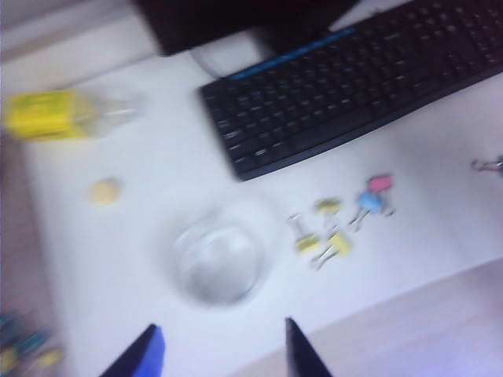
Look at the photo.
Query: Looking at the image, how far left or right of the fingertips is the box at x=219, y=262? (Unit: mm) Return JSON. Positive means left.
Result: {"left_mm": 40}
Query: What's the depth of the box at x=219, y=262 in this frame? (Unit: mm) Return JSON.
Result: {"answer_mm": 435}
